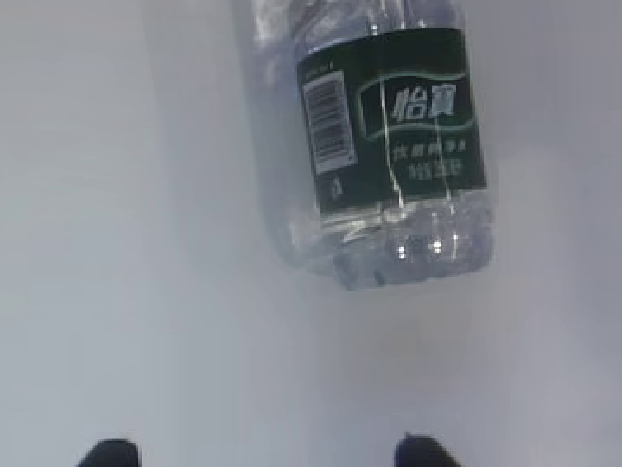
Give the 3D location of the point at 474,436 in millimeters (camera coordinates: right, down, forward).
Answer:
(65, 81, 340)

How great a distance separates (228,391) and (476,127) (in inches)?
5.28

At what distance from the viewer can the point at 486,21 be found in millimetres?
346

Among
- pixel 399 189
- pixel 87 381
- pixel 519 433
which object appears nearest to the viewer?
pixel 399 189

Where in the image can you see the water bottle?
(375,75)

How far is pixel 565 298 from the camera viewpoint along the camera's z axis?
348 mm

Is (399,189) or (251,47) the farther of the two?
(251,47)

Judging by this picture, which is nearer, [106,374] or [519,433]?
[106,374]

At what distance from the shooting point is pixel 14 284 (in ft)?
1.032

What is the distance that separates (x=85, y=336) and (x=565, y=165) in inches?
7.90

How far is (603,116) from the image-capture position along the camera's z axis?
13.87 inches

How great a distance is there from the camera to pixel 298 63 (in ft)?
0.998

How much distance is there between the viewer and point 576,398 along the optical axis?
34.7cm

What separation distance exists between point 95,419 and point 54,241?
7.0 cm

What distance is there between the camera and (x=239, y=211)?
12.93 inches

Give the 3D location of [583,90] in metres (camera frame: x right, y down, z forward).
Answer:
(0.107, -0.056, 0.351)

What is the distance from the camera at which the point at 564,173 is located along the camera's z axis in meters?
0.349

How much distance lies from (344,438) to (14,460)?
127mm
